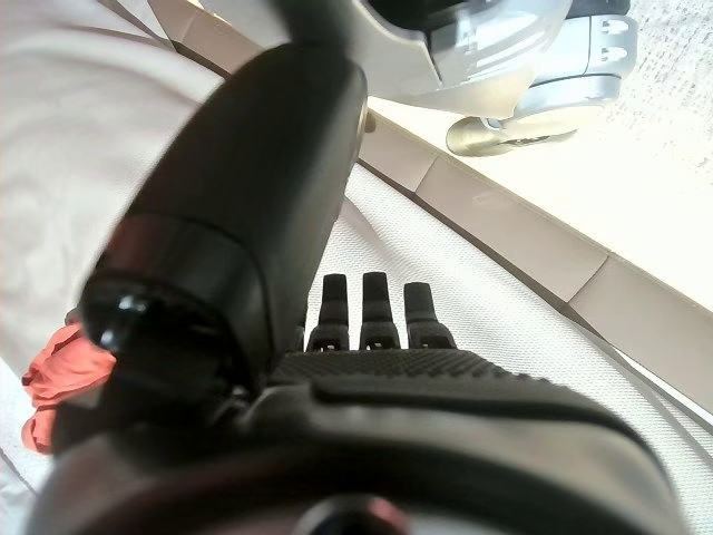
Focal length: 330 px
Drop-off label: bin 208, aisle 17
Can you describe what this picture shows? A black robotic hand is seen close up over pale fabric, with a crumpled reddish cloth at the left and part of a white and grey machine near the top.
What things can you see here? Black robotic hand, reddish cloth, pale fabric, brown edging, white and grey machine part
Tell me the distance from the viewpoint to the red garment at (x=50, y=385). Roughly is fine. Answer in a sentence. Its depth is about 37 centimetres.
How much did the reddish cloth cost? Can't tell from the photo.
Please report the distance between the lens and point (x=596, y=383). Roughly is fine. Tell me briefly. 34 centimetres from the camera.
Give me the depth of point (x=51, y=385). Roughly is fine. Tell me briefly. 37 centimetres or so.
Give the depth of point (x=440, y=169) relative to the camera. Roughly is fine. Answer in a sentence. That's 47 centimetres.
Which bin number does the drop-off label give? The label gives bin 208.
